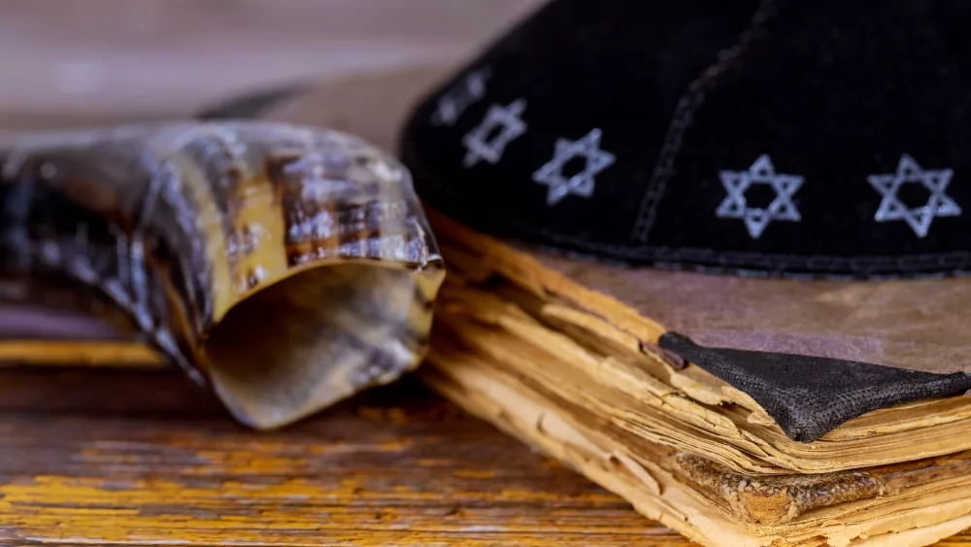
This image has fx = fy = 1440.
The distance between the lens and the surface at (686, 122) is 29.4cm.
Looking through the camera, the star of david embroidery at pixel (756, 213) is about 28.7cm away.
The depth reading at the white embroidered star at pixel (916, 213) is 28.8cm.
